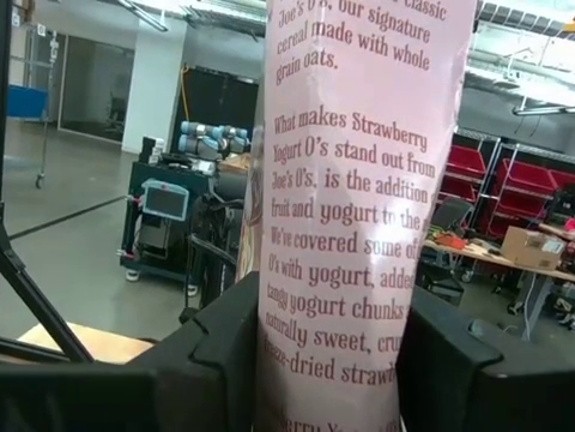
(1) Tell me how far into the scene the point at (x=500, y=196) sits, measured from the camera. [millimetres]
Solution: Around 4542 millimetres
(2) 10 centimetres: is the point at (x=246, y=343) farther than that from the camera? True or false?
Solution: False
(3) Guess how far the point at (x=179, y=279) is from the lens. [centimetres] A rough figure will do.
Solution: Around 277 centimetres
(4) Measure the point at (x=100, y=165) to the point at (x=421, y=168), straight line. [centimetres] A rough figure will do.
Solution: Around 602 centimetres
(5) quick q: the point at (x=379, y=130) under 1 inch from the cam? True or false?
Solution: False
